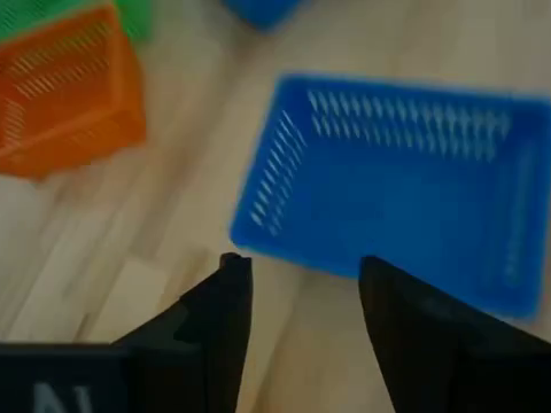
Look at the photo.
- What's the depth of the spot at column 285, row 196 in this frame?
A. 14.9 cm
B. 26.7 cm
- B. 26.7 cm
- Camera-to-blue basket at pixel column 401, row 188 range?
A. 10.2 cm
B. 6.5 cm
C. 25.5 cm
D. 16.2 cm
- C. 25.5 cm
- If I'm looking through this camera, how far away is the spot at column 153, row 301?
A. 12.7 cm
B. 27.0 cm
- B. 27.0 cm
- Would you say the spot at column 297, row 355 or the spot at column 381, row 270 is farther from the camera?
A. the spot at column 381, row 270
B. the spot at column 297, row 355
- B. the spot at column 297, row 355
